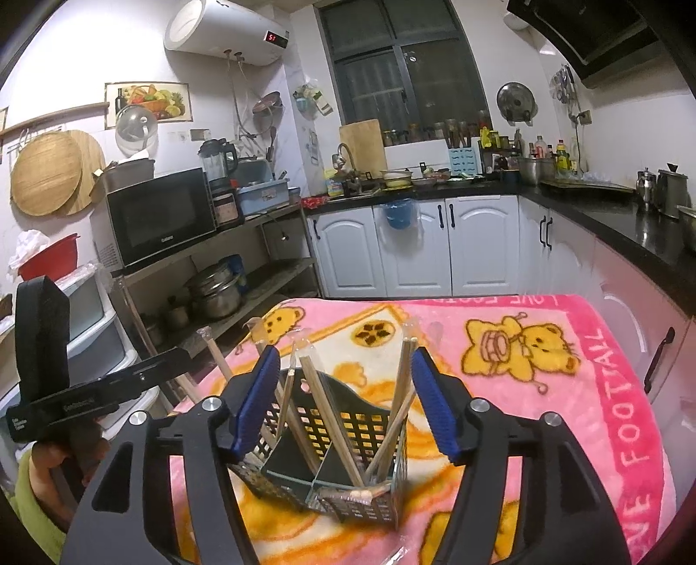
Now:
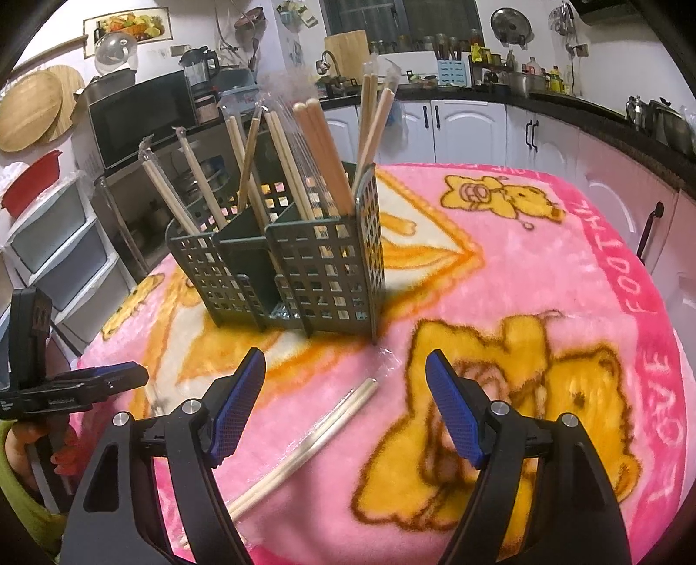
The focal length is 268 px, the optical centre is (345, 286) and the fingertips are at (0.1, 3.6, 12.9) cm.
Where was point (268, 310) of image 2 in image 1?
[305, 501]
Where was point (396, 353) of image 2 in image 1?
[412, 538]
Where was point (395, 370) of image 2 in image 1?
[411, 551]
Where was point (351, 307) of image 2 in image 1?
[377, 506]
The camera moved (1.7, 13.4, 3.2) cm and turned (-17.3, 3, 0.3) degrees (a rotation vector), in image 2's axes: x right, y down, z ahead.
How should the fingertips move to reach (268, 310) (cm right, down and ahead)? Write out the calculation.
In image 1: (305, 501)
Lens distortion: too large to triangulate
Estimated depth ≈ 23.2 cm
Right of the camera ≈ -6.9 cm
Down from the camera ≈ 2.2 cm
From the fingertips = (right, down, depth) - fingertips = (-6.9, 2.2, 23.2) - (0.1, 3.6, 12.9) = (-7.0, -1.4, 10.3) cm
Between the fingers? no
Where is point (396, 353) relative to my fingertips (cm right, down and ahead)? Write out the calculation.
In image 1: (412, 538)
Lens distortion: too large to triangulate
Estimated depth ≈ 20.0 cm
Right of the camera ≈ 3.9 cm
Down from the camera ≈ 5.2 cm
From the fingertips = (right, down, depth) - fingertips = (3.9, 5.2, 20.0) - (0.1, 3.6, 12.9) = (3.8, 1.6, 7.1) cm
Between the fingers? no
